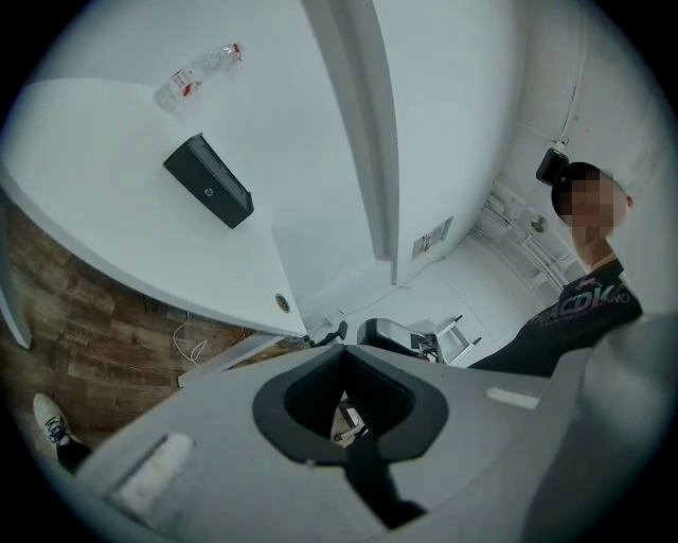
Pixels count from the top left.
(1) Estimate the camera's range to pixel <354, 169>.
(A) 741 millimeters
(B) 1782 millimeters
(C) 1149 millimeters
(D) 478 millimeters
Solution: A
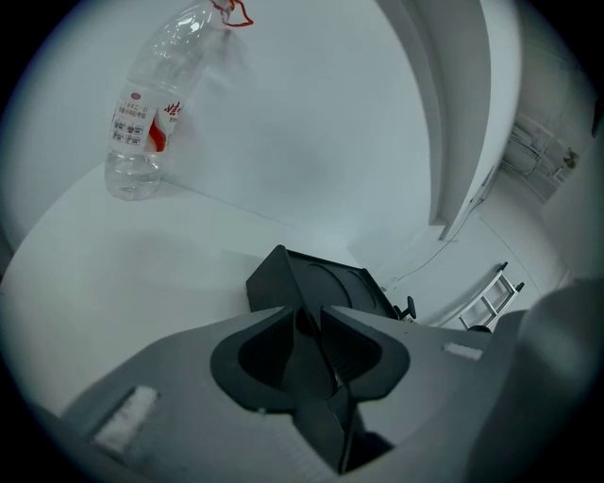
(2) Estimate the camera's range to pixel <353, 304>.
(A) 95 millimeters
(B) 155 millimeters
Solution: B
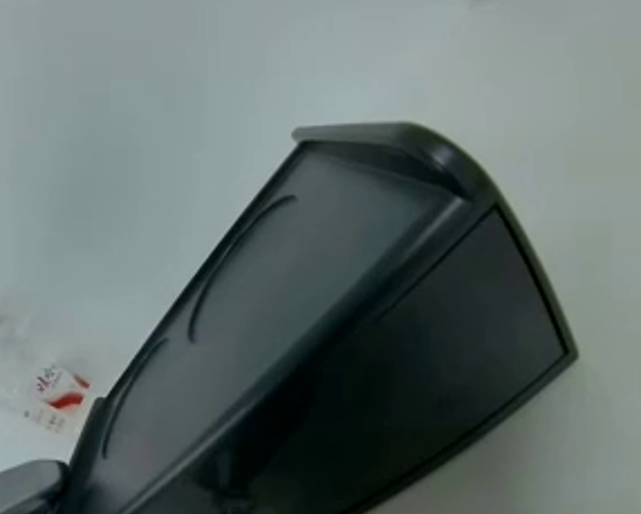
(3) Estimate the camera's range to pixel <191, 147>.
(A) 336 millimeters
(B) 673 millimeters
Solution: A
